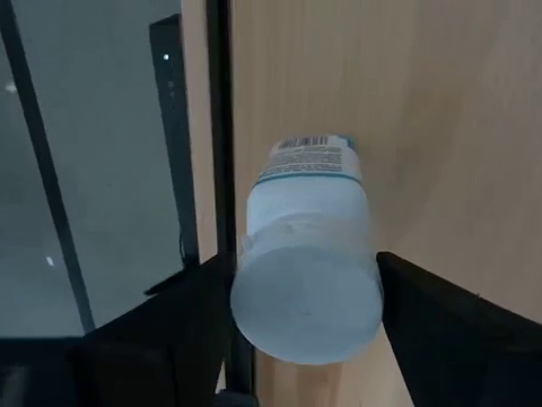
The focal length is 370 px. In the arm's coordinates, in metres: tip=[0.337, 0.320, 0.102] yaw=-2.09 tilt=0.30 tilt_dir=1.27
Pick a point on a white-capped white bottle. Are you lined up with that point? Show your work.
White-capped white bottle: pixel (306, 271)
Where the gripper would land: (312, 270)
Error right in the picture ≈ 0.003 m
Error up in the picture ≈ 0.013 m
Picture right, in the arm's axes = (cos(yaw), sin(yaw)) = (cos(-2.09), sin(-2.09)) = (-0.496, -0.868)
Picture up, in the arm's axes = (-sin(yaw), cos(yaw)) = (0.868, -0.496)
Move = error right · picture right + error up · picture up = 0.003 · (-0.496, -0.868) + 0.013 · (0.868, -0.496) = (0.010, -0.009) m
Target = tip + move = (0.337, 0.320) + (0.010, -0.009) = (0.347, 0.311) m
Length of the move = √(0.010² + (-0.009)²) = 0.013 m
Lined up (within 0.02 m)? 0.013 < 0.02, so yes
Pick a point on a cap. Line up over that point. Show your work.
Cap: pixel (255, 244)
Where the gripper would land: (312, 270)
Error right in the picture ≈ -0.011 m
Error up in the picture ≈ 0.017 m
Picture right, in the arm's axes = (cos(yaw), sin(yaw)) = (cos(-2.09), sin(-2.09)) = (-0.496, -0.868)
Picture up, in the arm's axes = (-sin(yaw), cos(yaw)) = (0.868, -0.496)
Move = error right · picture right + error up · picture up = -0.011 · (-0.496, -0.868) + 0.017 · (0.868, -0.496) = (0.020, 0.001) m
Target = tip + move = (0.337, 0.320) + (0.020, 0.001) = (0.357, 0.321) m
Length of the move = √(0.020² + 0.001²) = 0.02002 m
Lined up before the move (within 0.02 m)? 0.02002 ≥ 0.02, so no
